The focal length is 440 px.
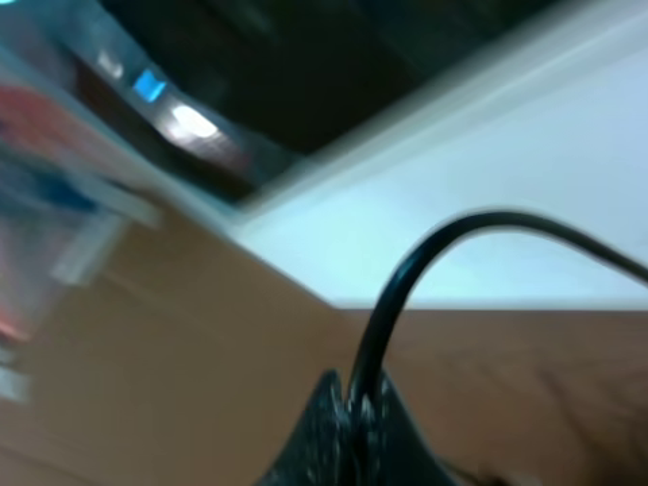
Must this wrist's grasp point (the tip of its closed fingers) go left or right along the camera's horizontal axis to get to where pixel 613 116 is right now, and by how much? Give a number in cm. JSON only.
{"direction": "right", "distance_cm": 23.0}

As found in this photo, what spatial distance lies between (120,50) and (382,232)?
62.8cm

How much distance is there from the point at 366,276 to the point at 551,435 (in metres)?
0.488

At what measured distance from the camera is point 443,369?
0.746 m

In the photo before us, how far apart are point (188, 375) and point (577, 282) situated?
88.9cm

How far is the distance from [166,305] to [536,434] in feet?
2.823

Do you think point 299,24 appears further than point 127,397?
No

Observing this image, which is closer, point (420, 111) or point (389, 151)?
point (420, 111)

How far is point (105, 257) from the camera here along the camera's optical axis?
1061 mm

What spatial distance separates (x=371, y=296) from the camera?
3.477 feet

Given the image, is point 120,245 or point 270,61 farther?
point 120,245

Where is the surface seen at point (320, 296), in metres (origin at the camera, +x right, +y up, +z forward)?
(-0.008, -0.151, 1.251)

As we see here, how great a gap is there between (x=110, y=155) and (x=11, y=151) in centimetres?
19.6

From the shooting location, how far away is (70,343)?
1013 millimetres

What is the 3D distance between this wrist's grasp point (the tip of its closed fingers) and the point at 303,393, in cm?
105.8

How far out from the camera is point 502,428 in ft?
1.943

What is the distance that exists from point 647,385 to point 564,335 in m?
0.125

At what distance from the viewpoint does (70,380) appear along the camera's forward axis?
1002mm

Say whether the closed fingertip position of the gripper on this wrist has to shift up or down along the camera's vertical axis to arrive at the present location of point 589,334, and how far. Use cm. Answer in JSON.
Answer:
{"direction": "down", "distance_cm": 8.6}

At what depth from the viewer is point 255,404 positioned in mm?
1139

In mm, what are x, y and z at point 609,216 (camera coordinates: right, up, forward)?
(297, 27, 439)

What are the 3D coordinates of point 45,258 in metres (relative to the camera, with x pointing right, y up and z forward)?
(-0.629, -0.035, 1.014)

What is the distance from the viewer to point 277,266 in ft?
3.972

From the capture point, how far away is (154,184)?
112.1 centimetres

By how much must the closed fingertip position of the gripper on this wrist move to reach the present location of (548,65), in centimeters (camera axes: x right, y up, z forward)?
(17.2, 17.4, 23.8)

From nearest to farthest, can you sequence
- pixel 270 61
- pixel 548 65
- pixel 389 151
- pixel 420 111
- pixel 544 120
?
pixel 548 65 < pixel 544 120 < pixel 420 111 < pixel 389 151 < pixel 270 61

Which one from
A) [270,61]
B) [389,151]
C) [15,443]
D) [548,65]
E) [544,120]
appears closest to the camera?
[548,65]
